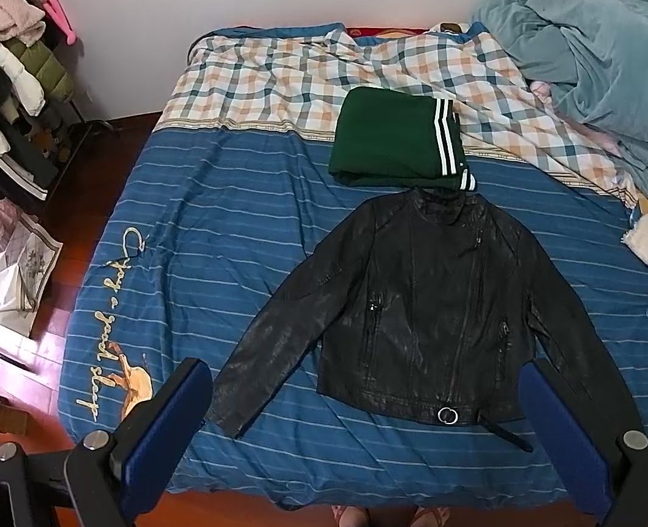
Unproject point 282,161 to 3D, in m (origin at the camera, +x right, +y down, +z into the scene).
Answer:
(-0.103, -0.243, 0.876)

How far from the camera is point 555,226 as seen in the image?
2.356 ft

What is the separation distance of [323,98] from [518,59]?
568 millimetres

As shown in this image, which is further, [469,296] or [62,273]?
[62,273]

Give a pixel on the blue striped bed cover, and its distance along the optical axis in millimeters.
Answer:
(215, 227), 811 millimeters

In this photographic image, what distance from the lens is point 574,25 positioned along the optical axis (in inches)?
26.02

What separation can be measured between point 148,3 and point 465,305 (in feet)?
5.019

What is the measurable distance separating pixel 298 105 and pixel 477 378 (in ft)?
2.647

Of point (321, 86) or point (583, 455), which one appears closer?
point (583, 455)

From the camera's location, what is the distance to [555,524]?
793 mm

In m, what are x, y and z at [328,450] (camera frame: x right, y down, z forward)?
(0.002, 0.306, 0.562)

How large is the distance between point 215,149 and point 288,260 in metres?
0.406

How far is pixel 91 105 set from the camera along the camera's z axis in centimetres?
163.7

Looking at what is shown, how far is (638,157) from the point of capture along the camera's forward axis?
0.676 metres

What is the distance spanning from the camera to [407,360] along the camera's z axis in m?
0.618

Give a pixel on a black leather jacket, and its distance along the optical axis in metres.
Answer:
(422, 306), 0.660 metres

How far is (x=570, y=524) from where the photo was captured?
779 millimetres

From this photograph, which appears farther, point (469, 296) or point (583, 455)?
point (469, 296)

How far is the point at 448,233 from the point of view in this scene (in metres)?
0.723
